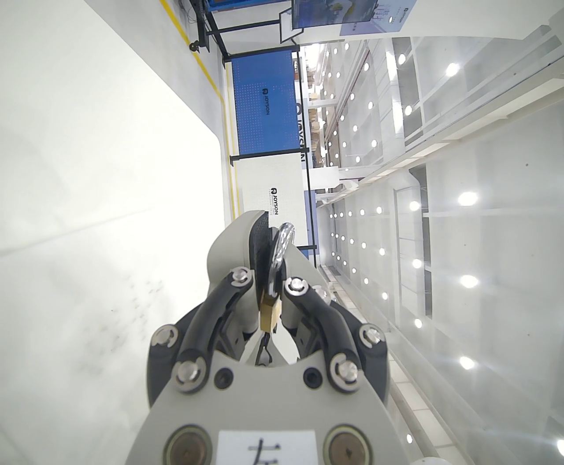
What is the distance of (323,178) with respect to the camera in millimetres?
6112

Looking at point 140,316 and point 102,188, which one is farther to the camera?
point 140,316

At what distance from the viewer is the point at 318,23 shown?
6.402 feet

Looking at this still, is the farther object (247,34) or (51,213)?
(247,34)

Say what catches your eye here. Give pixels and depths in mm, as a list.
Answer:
- shackle (282, 247): 119 mm

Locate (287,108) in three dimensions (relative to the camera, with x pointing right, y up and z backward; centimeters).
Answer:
(17.7, 172.3, -287.9)

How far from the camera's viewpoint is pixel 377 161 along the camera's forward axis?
18.963ft

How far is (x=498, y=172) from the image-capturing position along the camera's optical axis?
329.9 centimetres

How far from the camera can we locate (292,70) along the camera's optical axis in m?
2.818

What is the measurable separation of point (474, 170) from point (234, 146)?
434.3 cm

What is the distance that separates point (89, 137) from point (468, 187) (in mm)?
5368

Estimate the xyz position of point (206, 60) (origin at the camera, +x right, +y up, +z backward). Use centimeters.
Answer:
(-75.2, 190.2, -223.8)

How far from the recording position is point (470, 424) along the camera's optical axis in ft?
11.796

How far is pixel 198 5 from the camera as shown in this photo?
1714 millimetres

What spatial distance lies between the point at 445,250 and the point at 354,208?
11.156 ft

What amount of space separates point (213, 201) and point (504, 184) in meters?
4.865

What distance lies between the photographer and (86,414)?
0.178 meters

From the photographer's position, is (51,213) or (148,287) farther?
(148,287)
